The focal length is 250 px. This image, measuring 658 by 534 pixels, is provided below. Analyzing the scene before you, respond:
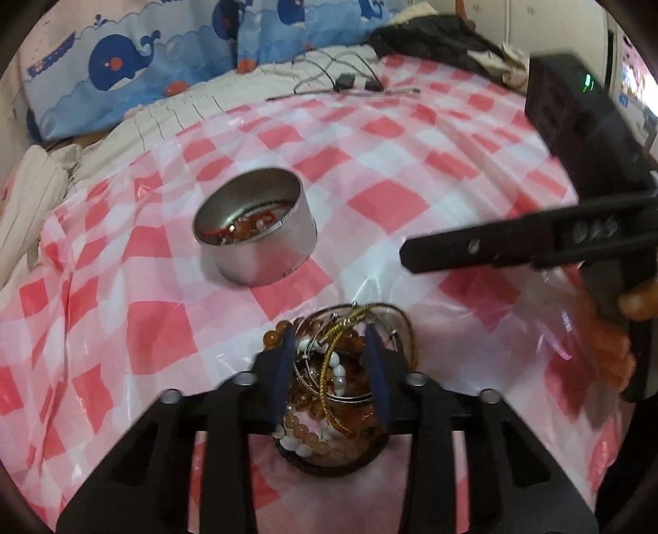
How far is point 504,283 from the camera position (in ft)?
0.54

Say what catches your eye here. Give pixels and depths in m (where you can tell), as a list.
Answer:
- whale-print pillow [123,61]
- round silver tin [255,234]
- small dark dish [329,468]: 0.106 m

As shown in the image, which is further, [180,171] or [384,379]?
[180,171]

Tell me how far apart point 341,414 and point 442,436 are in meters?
0.08

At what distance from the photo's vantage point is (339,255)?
197 millimetres

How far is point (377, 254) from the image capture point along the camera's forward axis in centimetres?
18.9

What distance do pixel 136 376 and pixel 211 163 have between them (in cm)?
30.0

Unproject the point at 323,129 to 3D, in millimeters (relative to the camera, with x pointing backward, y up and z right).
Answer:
(-337, 205, -6)

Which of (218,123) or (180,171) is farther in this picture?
(218,123)

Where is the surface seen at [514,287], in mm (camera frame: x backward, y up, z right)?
(-162, -16, 149)

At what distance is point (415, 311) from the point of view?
0.16 m

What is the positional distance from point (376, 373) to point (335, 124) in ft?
1.16

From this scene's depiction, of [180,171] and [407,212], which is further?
[180,171]

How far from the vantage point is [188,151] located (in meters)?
0.36

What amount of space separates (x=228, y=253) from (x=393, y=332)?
12.3cm

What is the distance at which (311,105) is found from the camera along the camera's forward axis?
41.5cm

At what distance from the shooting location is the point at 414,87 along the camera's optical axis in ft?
1.53

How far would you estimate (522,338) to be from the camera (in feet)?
0.45
